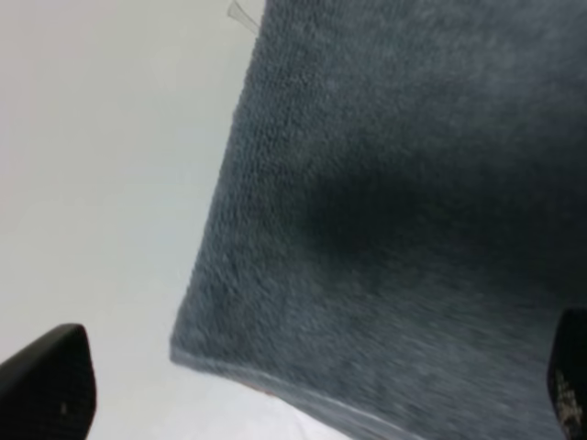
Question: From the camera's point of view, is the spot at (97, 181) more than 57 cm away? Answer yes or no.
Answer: no

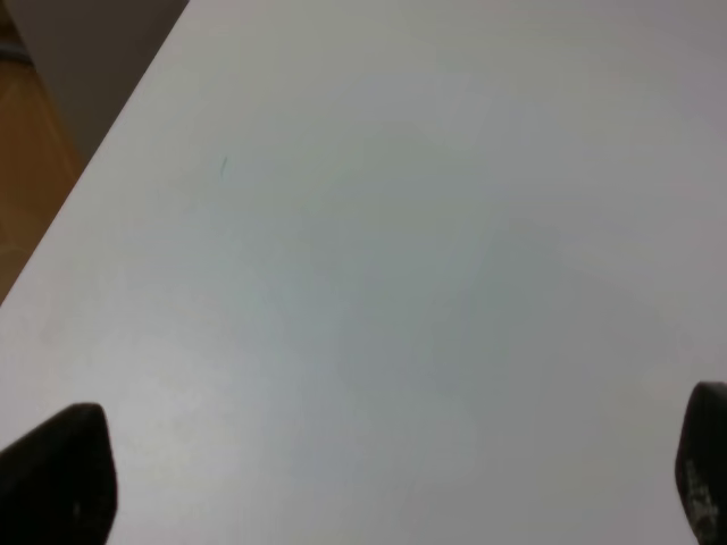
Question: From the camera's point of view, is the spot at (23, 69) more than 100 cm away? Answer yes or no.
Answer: yes

